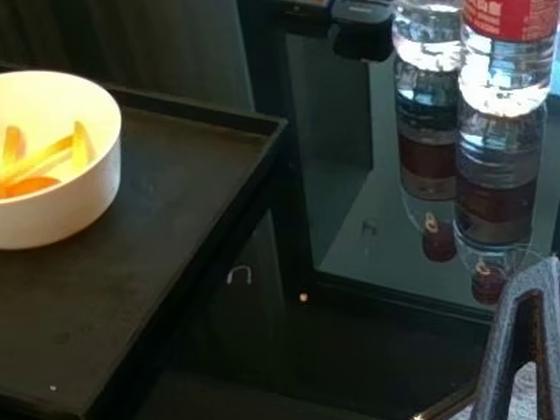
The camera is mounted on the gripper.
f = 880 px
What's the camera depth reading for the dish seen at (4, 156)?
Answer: 59.5 centimeters
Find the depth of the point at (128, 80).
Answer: 67.3 centimeters
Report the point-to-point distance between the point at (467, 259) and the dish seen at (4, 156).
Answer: 28.9 centimeters
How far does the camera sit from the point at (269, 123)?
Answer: 59.9 centimeters
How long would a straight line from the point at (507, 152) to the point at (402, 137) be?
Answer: 7.3 centimeters
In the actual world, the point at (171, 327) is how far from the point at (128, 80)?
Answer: 24.2 centimeters
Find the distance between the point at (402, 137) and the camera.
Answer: 60.3 centimeters
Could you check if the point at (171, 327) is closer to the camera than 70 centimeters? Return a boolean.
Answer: true
